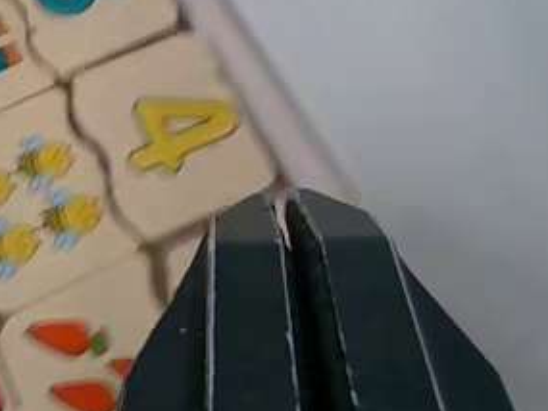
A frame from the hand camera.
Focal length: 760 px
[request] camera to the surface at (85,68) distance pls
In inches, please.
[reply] 5.5 inches.
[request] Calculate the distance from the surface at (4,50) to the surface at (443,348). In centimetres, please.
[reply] 10.5 centimetres.
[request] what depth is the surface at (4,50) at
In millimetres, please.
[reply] 138 millimetres.
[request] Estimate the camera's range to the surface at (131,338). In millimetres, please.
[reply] 121 millimetres.
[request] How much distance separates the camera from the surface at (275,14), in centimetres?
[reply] 14.8 centimetres.
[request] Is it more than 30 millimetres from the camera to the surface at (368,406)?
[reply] Yes.
